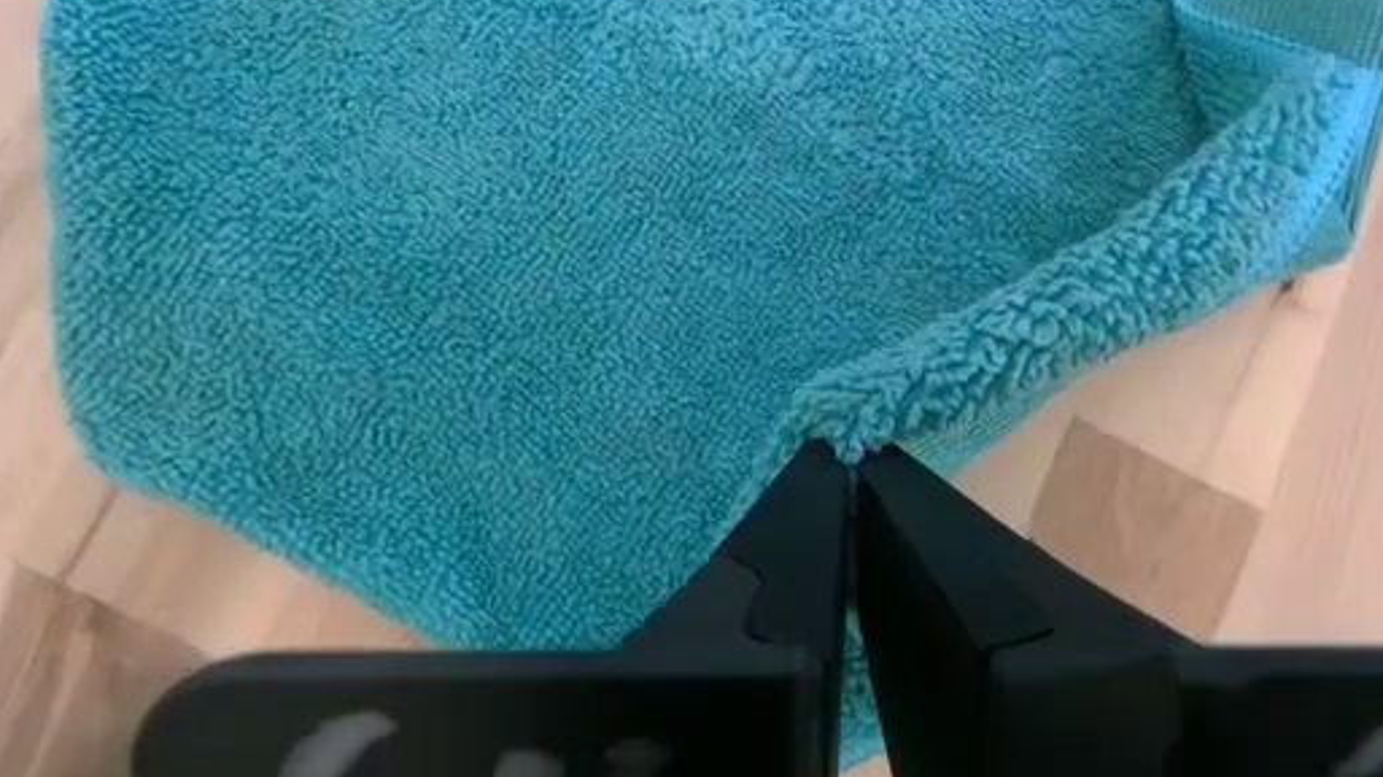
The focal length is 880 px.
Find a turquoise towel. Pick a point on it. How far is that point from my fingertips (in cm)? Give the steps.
Where the fingertips would meet: at (841, 478), depth ~ 11.0 cm
Turquoise towel: at (629, 157), depth ~ 18.0 cm
Ahead = object depth - fingertip depth = 18.0 - 11.0 = 7.0 cm
Right of the fingertips ~ -3.7 cm
Down from the fingertips ~ -5.4 cm
Distance = sqrt(ahead**2 + right**2 + down**2) = sqrt(7.0**2 + (-3.7)**2 + (-5.4)**2) = 9.6 cm
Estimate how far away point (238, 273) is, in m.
0.164
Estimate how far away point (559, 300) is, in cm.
17.4
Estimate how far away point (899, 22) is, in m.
0.190
